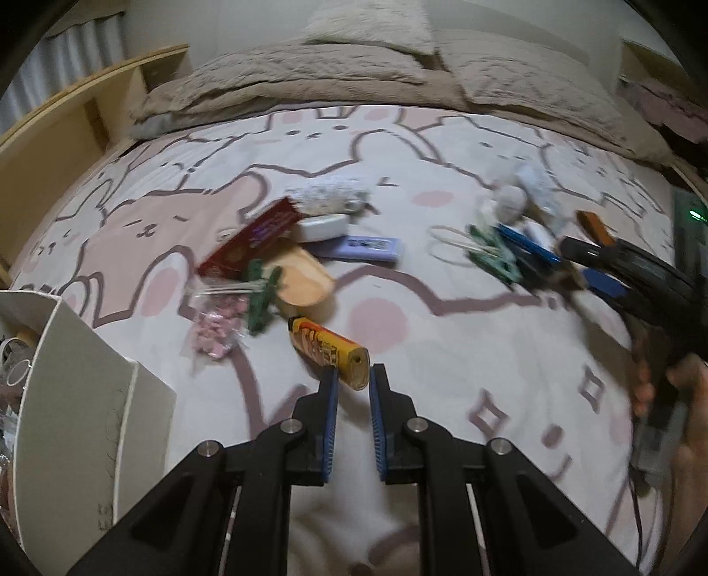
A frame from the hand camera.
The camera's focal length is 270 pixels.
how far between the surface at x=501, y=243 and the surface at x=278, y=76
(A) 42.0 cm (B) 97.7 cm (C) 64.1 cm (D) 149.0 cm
C
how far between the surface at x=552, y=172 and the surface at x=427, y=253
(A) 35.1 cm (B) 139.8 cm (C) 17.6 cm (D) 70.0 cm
A
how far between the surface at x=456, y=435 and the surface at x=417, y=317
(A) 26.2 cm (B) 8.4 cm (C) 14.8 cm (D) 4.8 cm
B
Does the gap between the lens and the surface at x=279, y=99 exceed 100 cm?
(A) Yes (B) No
B
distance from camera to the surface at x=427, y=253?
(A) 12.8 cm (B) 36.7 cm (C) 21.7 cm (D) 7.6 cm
C
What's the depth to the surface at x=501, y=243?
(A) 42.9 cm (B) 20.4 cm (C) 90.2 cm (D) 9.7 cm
B
